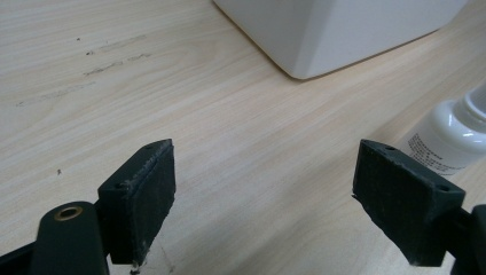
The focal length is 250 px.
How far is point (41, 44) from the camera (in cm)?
20.3
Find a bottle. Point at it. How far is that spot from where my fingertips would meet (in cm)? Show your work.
Where the fingertips would meet: pixel (264, 154), depth ~ 11.4 cm
Bottle: pixel (453, 134), depth ~ 11.2 cm
Ahead = object depth - fingertip depth = 11.2 - 11.4 = -0.2 cm
Right of the fingertips ~ 8.6 cm
Down from the fingertips ~ -0.9 cm
Total distance = sqrt(ahead**2 + right**2 + down**2) = sqrt((-0.2)**2 + 8.6**2 + (-0.9)**2) = 8.6 cm
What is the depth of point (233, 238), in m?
0.128
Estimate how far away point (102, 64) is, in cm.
19.4
